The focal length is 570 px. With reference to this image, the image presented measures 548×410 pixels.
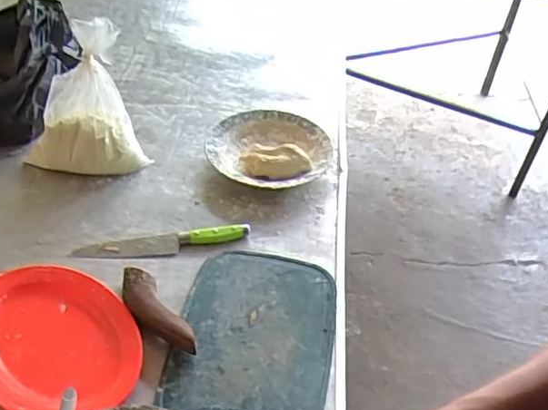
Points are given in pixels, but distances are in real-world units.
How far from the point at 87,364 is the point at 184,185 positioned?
32.0 centimetres

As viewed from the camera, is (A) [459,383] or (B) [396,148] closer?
(A) [459,383]

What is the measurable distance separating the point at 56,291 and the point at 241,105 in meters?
0.487

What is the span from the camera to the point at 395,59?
2229 millimetres

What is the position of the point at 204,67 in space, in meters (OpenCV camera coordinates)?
(-0.130, -0.259, 1.074)

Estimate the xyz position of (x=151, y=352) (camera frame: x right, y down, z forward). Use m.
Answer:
(-0.141, 0.170, 0.647)

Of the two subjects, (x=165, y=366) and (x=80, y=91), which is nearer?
(x=165, y=366)

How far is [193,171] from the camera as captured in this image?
0.886 meters

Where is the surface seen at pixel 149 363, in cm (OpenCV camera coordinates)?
(-14.1, 18.0, 63.7)

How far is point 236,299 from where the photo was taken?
0.712 m

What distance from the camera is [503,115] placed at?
234.9cm

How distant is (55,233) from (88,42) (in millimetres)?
252

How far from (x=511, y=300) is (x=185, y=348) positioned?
1.331 m

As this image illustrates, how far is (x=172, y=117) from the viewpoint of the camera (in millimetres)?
971

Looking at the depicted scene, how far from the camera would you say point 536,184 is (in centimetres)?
206.7

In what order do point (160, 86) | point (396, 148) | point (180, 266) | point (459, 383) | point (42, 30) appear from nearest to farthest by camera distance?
point (180, 266) < point (42, 30) < point (160, 86) < point (459, 383) < point (396, 148)

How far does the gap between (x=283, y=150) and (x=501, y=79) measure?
1.614 m

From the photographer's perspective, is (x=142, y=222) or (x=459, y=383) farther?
(x=459, y=383)

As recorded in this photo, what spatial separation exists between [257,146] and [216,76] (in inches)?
8.74

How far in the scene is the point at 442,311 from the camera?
1.634 metres

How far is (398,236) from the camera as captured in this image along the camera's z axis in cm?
185.3

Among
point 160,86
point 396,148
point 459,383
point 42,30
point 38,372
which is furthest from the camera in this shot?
point 396,148

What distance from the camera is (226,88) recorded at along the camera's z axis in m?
1.039
